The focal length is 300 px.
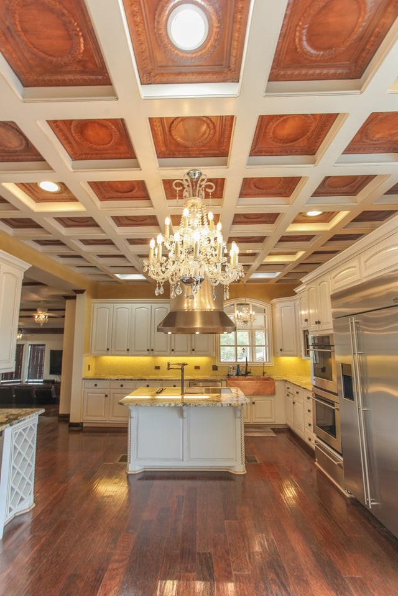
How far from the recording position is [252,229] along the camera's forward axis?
4.05 metres

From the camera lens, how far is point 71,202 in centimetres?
348

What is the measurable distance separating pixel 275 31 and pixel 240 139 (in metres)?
0.81

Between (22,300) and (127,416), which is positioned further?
(22,300)

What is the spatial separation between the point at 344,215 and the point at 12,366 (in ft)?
14.5

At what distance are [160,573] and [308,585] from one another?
1.03 metres

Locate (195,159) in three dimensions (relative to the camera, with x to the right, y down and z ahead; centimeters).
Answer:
(-3, -124, 265)

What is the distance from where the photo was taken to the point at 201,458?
12.9 ft

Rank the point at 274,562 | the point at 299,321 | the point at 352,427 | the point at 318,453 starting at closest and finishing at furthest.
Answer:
the point at 274,562, the point at 352,427, the point at 318,453, the point at 299,321

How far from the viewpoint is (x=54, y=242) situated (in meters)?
4.64

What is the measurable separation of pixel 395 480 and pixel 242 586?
1.47 m

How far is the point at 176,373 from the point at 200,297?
3.25 meters

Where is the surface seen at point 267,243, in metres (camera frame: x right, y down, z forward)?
(1.04, -0.83, 4.52)

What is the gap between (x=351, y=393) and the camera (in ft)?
10.5

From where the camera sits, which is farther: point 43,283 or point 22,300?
point 22,300

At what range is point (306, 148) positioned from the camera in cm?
253

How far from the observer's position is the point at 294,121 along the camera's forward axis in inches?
86.9

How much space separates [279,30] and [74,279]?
5.61m

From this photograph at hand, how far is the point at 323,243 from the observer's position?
464 cm

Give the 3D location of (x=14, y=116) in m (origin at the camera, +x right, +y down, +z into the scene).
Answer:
(-1.24, -1.22, 2.00)

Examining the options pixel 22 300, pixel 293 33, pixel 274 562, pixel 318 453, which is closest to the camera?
pixel 293 33

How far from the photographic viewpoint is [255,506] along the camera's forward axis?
120 inches

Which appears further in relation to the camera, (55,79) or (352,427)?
(352,427)
